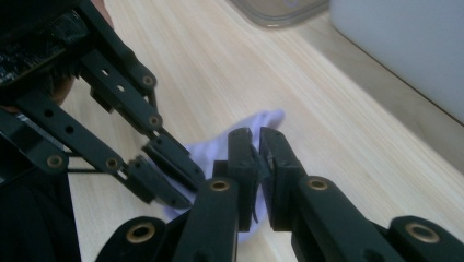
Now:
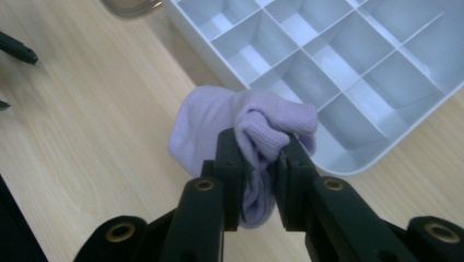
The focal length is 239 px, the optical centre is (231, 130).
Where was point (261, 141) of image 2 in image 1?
moved
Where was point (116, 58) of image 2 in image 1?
[259, 71]
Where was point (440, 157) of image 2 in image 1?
out of view
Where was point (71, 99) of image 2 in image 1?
[193, 120]
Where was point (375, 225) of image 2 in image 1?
on the gripper
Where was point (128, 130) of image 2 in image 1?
hidden
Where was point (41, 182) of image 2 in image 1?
hidden
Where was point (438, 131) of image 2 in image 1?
out of view
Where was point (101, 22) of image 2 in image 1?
[239, 32]
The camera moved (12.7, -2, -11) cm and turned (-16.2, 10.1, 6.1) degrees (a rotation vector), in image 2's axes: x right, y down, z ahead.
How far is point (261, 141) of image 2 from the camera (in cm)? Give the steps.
Same point in image 1: it moved, so can't triangulate
Depth by eye ≈ 8.9 cm
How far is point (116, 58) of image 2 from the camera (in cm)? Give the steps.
Same point in image 1: (259, 71)
Lens distortion: small
Without the rotation = (259, 71) rotated by (16.2, -10.1, -6.1) degrees = (206, -9)
Shift in x = 206 - 116 = 90 px
Pixels from centre = 206 - 231 = -25 px
Depth = (focal length * move right - pixels from centre * move ahead) / shift = (239 * 12.7 - (-25) * (-11)) / 90 = (3035.3 - 275) / 90 = 2760.3 / 90 = 30.7 cm
